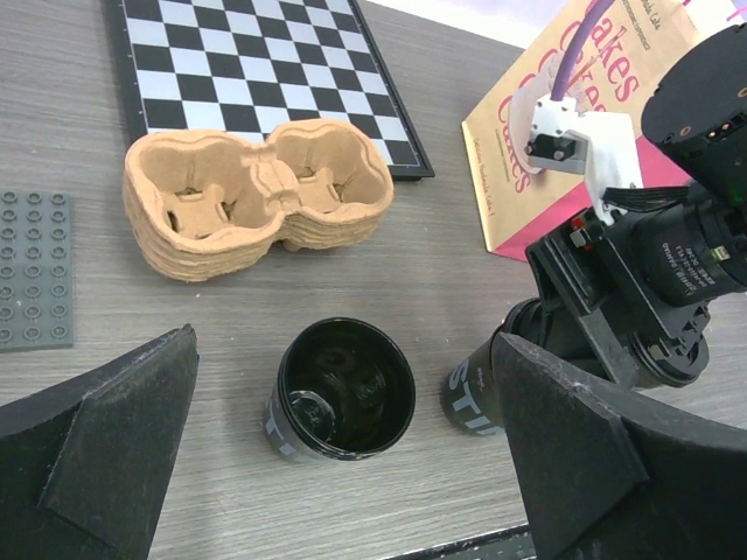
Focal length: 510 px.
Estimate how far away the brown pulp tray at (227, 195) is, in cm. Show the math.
Physical size ≈ 21.4 cm
Opposite edges: (126, 211), (393, 187)
Apparent size = √((393 - 126)² + (211 - 187)²) = 268 px
Distance from the camera = focal length · physical size / apparent size = 510 · 21.4 / 268 = 40.7 cm
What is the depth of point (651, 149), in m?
0.43
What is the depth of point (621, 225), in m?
0.28
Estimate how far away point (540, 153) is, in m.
0.30
